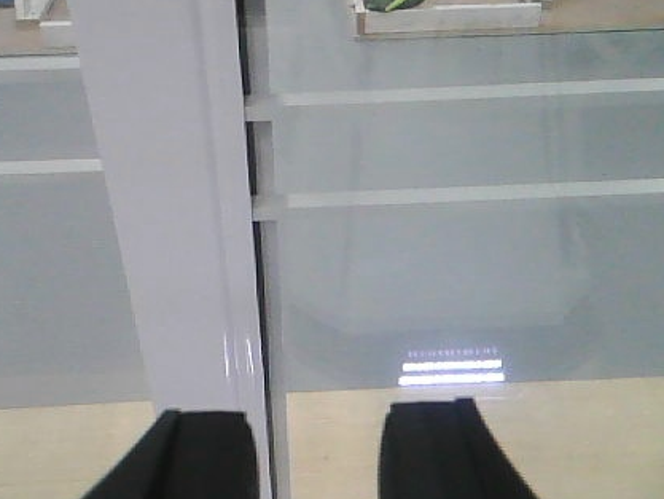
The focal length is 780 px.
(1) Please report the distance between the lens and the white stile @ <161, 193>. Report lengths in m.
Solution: About 0.419 m.
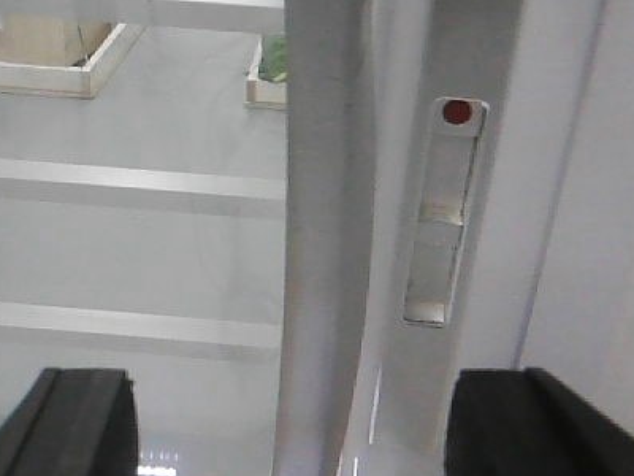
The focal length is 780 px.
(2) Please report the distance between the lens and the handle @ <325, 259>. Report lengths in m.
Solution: About 0.219 m.
